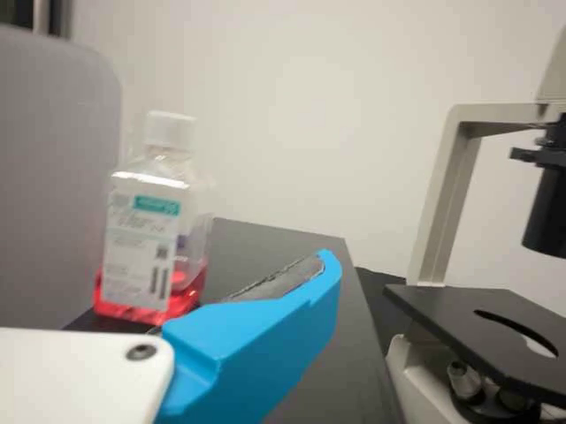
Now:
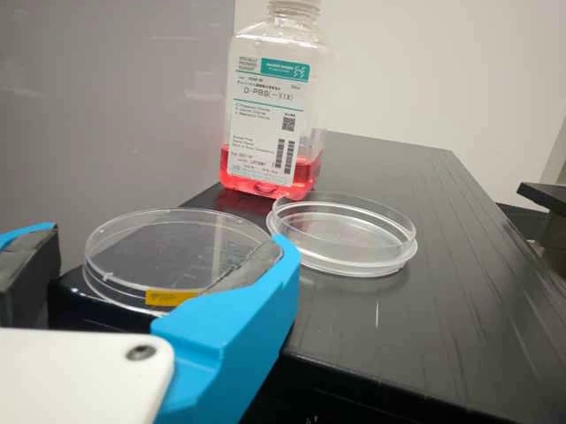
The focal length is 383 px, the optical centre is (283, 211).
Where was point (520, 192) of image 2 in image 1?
[384, 294]
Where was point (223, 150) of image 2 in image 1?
[96, 279]
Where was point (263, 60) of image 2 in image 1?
[136, 197]
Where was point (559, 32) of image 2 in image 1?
[427, 133]
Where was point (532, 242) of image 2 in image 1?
[401, 337]
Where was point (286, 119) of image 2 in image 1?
[159, 249]
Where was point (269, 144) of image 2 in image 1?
[143, 272]
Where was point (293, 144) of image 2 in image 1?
[166, 272]
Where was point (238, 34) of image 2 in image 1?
[114, 172]
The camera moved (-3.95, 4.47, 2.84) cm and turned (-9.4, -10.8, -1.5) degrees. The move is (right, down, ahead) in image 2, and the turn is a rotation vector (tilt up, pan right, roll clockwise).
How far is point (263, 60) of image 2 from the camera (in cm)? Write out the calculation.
In image 1: (136, 197)
Lens distortion: small
Without the rotation = (136, 197) rotated by (9.4, 10.8, 1.5) degrees = (213, 133)
Disparity in y = 133 - 60 = 73 px
Pixels from centre = 133 - 211 = -78 px
Depth = (focal length · move down - pixels from centre · move ahead) / disparity = (383 · 4.47 - (-78) · 2.84) / 73 = (1712.01 - (-221.52)) / 73 = 1933.53 / 73 = 26.5 cm
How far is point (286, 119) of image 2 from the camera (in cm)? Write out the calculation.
In image 1: (159, 249)
Lens distortion: small
Without the rotation = (159, 249) rotated by (9.4, 10.8, 1.5) degrees = (235, 183)
Disparity in y = 183 - 119 = 64 px
Pixels from centre = 183 - 211 = -28 px
Depth = (focal length · move down - pixels from centre · move ahead) / disparity = (383 · 4.47 - (-28) · 2.84) / 64 = (1712.01 - (-79.52)) / 64 = 1791.53 / 64 = 28.0 cm
